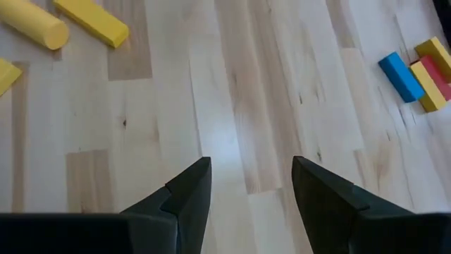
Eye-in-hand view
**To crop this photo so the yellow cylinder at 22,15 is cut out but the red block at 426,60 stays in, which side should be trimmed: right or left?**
left

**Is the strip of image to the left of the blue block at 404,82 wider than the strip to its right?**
yes

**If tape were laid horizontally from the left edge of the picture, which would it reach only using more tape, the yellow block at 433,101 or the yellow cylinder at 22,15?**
the yellow block

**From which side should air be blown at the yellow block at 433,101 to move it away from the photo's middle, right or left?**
left

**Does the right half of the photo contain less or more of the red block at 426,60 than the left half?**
more

